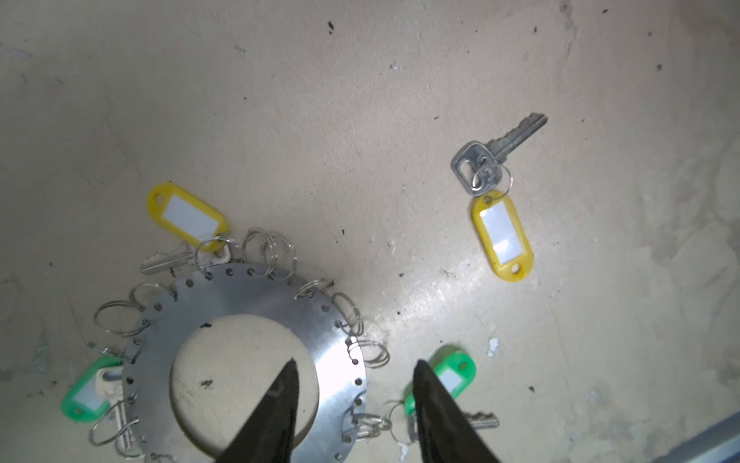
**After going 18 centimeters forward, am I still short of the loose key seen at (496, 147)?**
Nope.

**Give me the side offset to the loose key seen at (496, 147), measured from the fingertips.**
Right: 7.7 centimeters.

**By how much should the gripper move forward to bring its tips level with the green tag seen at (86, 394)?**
About 3.5 centimeters.

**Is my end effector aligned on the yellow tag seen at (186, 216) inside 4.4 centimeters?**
Nope.

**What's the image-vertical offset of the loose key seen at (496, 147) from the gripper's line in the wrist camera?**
Up: 6.0 centimeters.

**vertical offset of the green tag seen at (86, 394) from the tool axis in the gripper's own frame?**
Down: 6.6 centimeters.

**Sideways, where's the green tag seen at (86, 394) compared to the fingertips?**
Left: 15.8 centimeters.

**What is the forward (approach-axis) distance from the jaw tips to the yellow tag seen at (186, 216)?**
About 6.9 centimeters.

